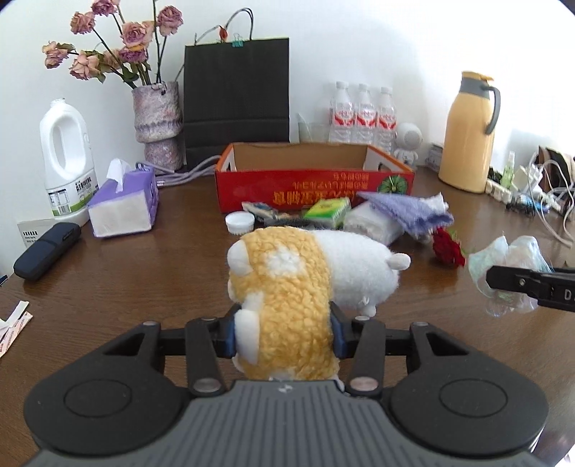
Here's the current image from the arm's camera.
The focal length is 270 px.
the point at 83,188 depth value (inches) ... 14.9
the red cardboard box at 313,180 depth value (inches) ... 15.8
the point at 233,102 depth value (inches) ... 21.8
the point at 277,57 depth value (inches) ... 19.7
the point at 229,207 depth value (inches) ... 16.4
